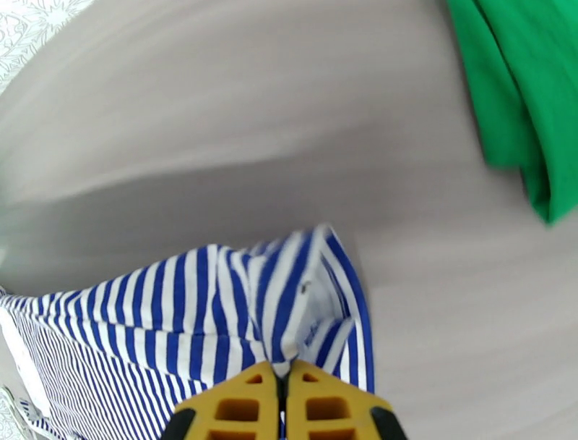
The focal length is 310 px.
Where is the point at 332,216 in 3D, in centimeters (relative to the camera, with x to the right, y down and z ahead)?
(2.0, -0.3, 14.0)

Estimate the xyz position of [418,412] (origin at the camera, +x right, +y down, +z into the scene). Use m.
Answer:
(0.074, 0.108, 0.135)

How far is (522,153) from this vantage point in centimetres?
10.1

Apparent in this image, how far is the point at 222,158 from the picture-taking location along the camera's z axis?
0.498 ft

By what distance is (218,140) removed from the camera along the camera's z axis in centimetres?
15.2

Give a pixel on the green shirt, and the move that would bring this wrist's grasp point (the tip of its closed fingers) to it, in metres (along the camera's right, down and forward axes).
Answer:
(521, 93), offset (0.101, -0.106, 0.003)

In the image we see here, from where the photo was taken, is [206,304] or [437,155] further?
[206,304]

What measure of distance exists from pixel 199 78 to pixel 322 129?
0.254ft

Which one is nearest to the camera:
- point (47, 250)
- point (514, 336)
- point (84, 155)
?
point (514, 336)

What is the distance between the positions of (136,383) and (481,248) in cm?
24.3

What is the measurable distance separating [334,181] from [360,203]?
0.62 inches

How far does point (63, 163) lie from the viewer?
0.188m

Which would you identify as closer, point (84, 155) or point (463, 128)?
point (463, 128)

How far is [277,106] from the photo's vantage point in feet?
0.469

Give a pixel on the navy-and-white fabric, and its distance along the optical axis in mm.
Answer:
[238, 311], 154 mm

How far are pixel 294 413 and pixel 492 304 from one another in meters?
0.119

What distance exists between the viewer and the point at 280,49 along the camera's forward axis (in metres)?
0.140

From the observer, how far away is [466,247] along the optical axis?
0.410 ft

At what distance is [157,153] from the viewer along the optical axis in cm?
16.2
